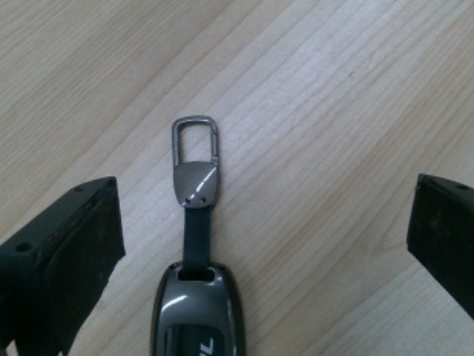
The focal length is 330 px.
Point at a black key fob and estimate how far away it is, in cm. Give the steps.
Pixel: (197, 327)
Edge pixels: (154, 309), (241, 309)
Apparent size = 241 - 154 = 87 px
True size ~ 3.8 cm
Depth = focal length * true size / apparent size = 330 * 3.8 / 87 = 14.4 cm
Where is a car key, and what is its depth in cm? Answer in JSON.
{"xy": [197, 306], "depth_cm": 14.0}
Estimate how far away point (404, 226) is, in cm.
14.9
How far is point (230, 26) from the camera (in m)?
0.161
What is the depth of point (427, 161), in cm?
14.9
